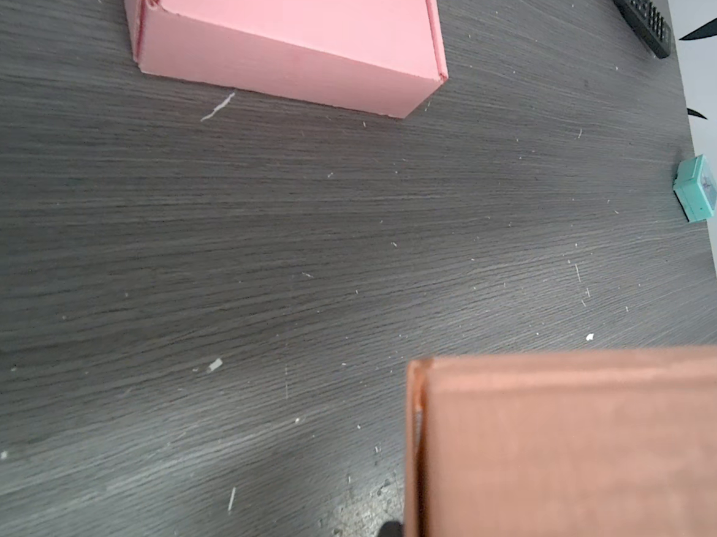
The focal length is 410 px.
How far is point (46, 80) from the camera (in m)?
0.161
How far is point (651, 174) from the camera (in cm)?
50.8
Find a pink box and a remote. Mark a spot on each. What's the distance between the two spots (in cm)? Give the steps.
Pink box: at (321, 32), depth ≈ 19.2 cm
Remote: at (635, 6), depth ≈ 49.0 cm
Offset across the image ≈ 37.6 cm
Depth offset = 49.0 - 19.2 = 29.8 cm
Distance = sqrt(offset across the image^2 + depth offset^2) = sqrt(37.6^2 + 29.8^2) = 48.0 cm
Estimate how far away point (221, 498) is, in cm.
18.4
